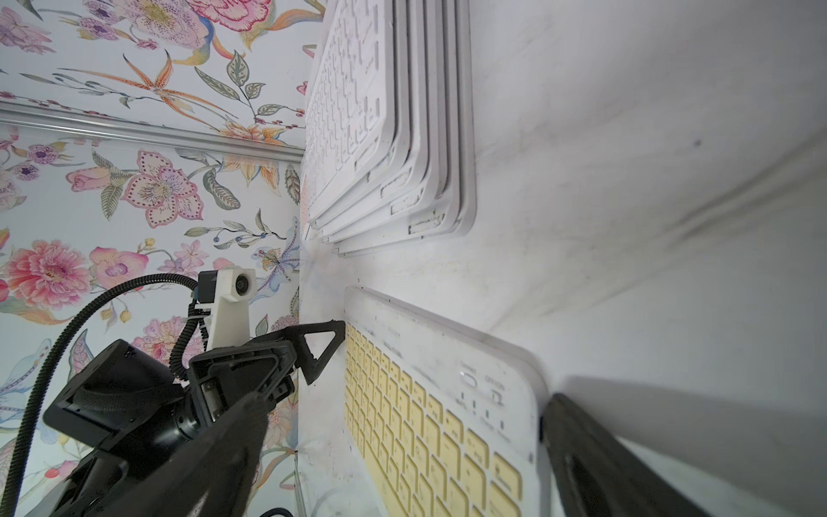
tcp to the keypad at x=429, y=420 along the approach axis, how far Something like 3.5 centimetres.
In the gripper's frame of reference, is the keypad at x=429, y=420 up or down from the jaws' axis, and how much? You'd move 5.4 centimetres down.
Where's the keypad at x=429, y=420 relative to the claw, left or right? Right for the keypad at x=429, y=420.
